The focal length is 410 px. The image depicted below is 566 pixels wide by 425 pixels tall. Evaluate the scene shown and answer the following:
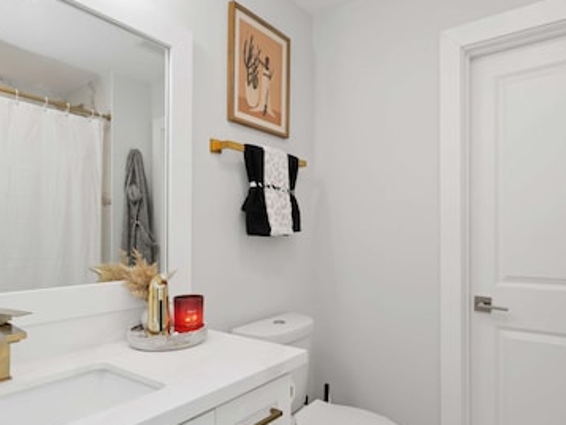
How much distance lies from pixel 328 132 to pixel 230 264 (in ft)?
3.11

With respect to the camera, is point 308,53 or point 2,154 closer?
point 2,154

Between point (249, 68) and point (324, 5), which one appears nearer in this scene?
point (249, 68)

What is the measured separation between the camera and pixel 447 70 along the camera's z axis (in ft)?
6.09

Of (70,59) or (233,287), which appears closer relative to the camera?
(70,59)

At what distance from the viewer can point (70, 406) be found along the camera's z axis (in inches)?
40.0

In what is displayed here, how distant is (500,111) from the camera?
1.81m

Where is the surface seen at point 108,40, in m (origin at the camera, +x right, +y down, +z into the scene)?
(-0.54, -0.53, 1.36)

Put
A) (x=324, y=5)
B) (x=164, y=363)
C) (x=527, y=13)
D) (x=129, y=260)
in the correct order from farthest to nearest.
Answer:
(x=324, y=5)
(x=527, y=13)
(x=129, y=260)
(x=164, y=363)

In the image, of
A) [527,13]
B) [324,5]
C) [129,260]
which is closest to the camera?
[129,260]

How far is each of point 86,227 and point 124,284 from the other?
0.69 feet

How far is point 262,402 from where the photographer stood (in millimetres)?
1041

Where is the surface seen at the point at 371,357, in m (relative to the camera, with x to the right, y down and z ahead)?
(0.45, 0.73, 2.03)

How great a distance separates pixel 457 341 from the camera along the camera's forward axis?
175 centimetres

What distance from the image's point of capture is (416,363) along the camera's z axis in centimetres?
188

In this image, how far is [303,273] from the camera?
2172mm

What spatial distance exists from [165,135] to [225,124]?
0.33 m

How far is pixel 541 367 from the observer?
5.35 feet

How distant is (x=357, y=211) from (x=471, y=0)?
1.06 m

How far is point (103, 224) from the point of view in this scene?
1313 millimetres

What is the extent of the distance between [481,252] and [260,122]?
3.77 ft

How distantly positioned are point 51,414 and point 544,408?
5.83 feet

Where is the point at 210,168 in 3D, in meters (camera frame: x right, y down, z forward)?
(-0.29, -0.17, 1.68)
